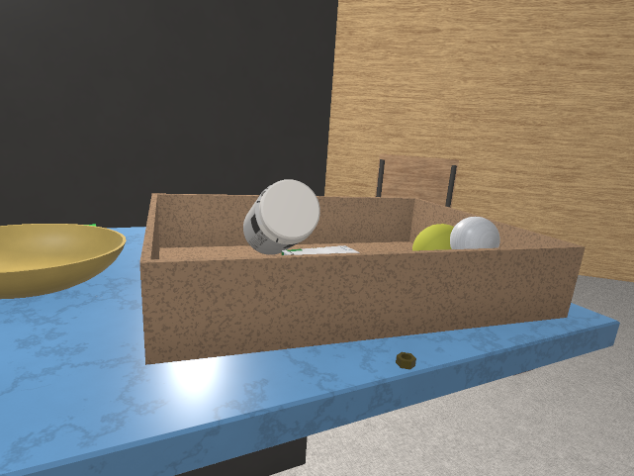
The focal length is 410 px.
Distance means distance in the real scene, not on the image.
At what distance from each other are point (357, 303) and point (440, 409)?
1350 mm

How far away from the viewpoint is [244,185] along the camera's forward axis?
2.961 feet

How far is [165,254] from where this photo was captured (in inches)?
20.75

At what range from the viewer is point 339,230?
0.637 metres

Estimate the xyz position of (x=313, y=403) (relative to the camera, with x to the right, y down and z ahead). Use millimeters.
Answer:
(-3, 107, 262)

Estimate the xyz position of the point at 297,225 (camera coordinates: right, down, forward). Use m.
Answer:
(-0.020, -0.013, 0.420)

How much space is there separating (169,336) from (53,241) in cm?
28.8

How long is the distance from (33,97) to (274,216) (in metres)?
0.560

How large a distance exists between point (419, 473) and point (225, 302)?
1.153 meters

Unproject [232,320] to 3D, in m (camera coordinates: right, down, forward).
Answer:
(-0.062, 0.060, 0.299)

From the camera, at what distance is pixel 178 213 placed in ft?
1.811

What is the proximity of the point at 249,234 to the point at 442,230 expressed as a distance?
224 millimetres

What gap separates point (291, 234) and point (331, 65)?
0.635 m

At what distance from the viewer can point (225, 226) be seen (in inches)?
22.71

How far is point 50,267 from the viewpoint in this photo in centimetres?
34.5

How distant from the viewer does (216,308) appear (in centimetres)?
29.3

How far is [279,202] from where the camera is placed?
418 mm

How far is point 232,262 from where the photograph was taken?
0.948 ft
